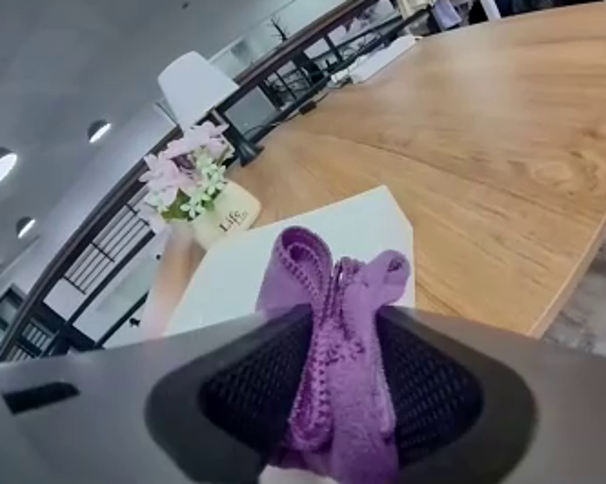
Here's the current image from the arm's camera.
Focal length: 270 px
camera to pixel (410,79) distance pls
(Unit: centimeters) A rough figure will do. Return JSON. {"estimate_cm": 47}
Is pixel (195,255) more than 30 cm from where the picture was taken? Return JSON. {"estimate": true}
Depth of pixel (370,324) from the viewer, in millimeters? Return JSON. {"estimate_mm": 112}
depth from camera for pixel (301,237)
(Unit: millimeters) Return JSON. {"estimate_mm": 132}
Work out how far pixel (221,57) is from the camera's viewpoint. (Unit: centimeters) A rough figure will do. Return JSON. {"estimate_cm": 495}
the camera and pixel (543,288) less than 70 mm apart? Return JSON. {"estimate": false}
